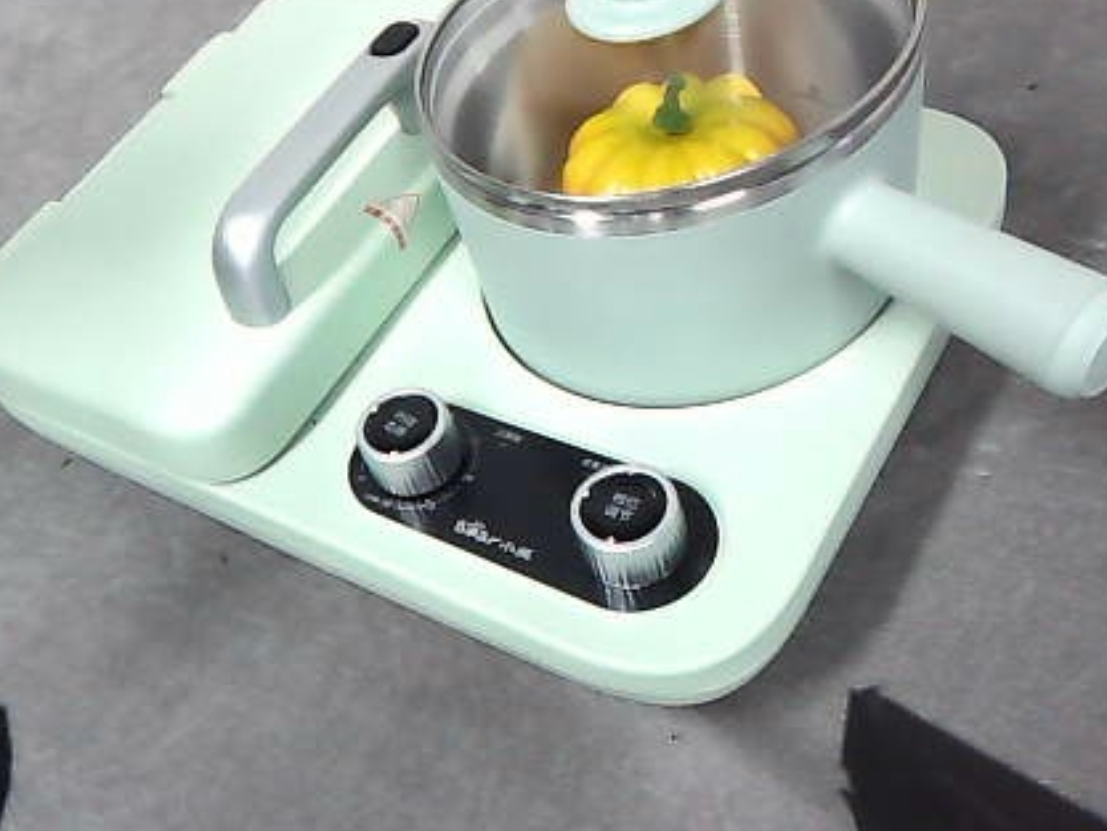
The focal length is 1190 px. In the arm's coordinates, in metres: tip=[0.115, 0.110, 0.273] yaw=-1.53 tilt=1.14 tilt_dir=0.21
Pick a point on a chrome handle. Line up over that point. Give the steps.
Chrome handle: pixel (375, 80)
Going straight down, the gripper lands: below the picture
Error right in the picture ≈ -0.059 m
Error up in the picture ≈ 0.339 m
Picture right, in the arm's axes = (cos(yaw), sin(yaw)) = (cos(-1.53), sin(-1.53)) = (0.041, -0.999)
Picture up, in the arm's axes = (-sin(yaw), cos(yaw)) = (0.999, 0.041)
Move = error right · picture right + error up · picture up = -0.059 · (0.041, -0.999) + 0.339 · (0.999, 0.041) = (0.336, 0.073) m
New position = tip + move = (0.115, 0.110) + (0.336, 0.073) = (0.451, 0.183) m
Distance to move = √(0.336² + 0.073²) = 0.344 m
Already lined up (within 0.02 m)? 0.344 ≥ 0.02, so no
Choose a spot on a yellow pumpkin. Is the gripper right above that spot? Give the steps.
Yellow pumpkin: pixel (680, 131)
Going straight down, the gripper lands: below the picture
Error right in the picture ≈ 0.043 m
Error up in the picture ≈ 0.288 m
Picture right, in the arm's axes = (cos(yaw), sin(yaw)) = (cos(-1.53), sin(-1.53)) = (0.041, -0.999)
Picture up, in the arm's axes = (-sin(yaw), cos(yaw)) = (0.999, 0.041)
Move = error right · picture right + error up · picture up = 0.043 · (0.041, -0.999) + 0.288 · (0.999, 0.041) = (0.289, -0.031) m
New position = tip + move = (0.115, 0.110) + (0.289, -0.031) = (0.404, 0.079) m
Distance to move = √(0.289² + (-0.031)²) = 0.291 m
Lined up (within 0.02 m)? 0.291 ≥ 0.02, so no
